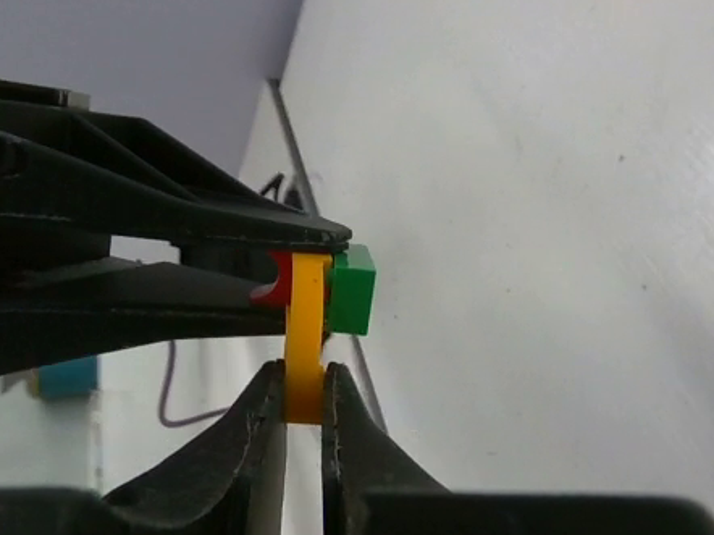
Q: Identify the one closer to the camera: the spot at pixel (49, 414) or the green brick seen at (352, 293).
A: The green brick seen at (352, 293).
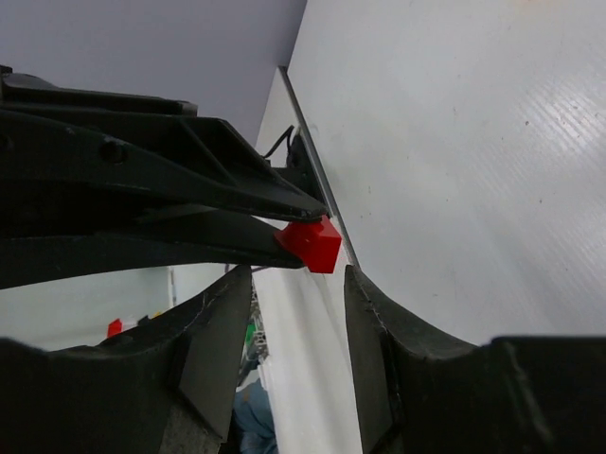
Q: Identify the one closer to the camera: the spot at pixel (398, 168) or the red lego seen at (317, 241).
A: The red lego seen at (317, 241).
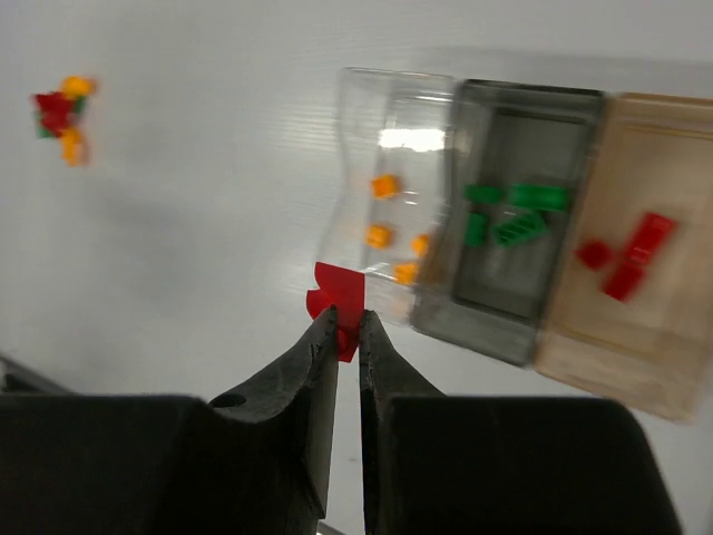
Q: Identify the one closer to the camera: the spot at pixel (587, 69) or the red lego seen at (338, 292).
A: The red lego seen at (338, 292).
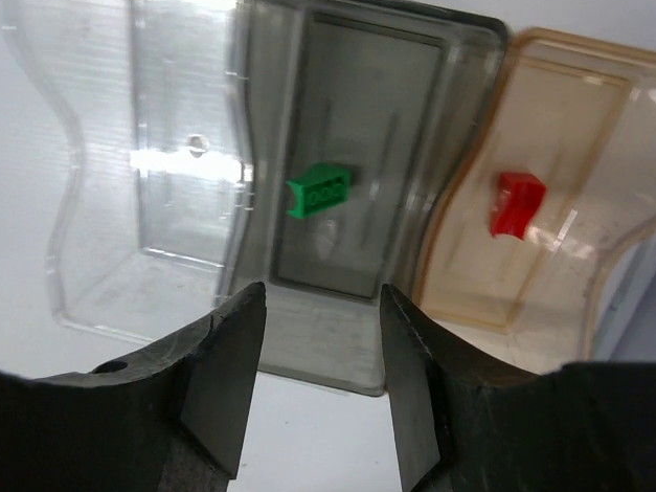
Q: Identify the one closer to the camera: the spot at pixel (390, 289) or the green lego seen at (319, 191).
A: The spot at pixel (390, 289).
